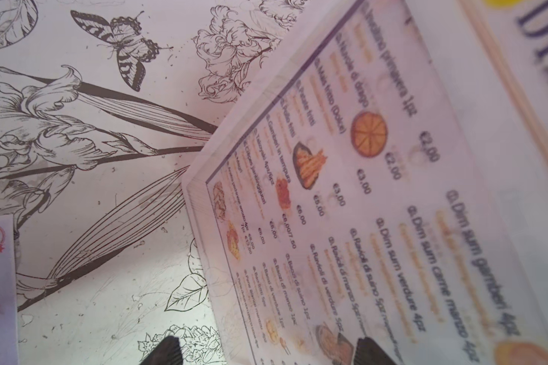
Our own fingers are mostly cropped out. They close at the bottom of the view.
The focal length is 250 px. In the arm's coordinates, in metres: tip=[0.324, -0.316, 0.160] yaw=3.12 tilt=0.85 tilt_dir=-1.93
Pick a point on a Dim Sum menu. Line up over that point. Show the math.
Dim Sum menu: at (364, 236)
Spot straight below the gripper: (215, 321)
Gap right in the image: about 0.030 m
Gap up in the image: about 0.039 m
Image right, in the arm's axes = (cos(yaw), sin(yaw)) = (cos(3.12), sin(3.12)) = (-1.000, 0.022)
Image up, in the arm's axes = (-sin(yaw), cos(yaw)) = (-0.022, -1.000)
Move = gap right * image right + gap up * image up = 0.030 * (-1.000, 0.022) + 0.039 * (-0.022, -1.000) = (-0.031, -0.038) m
Goal = tip + move = (0.324, -0.316) + (-0.031, -0.038) = (0.293, -0.354) m
Distance to move = sqrt((-0.031)^2 + (-0.038)^2) = 0.049 m
Lined up before moving (within 0.02 m)? 0.049 >= 0.02, so no
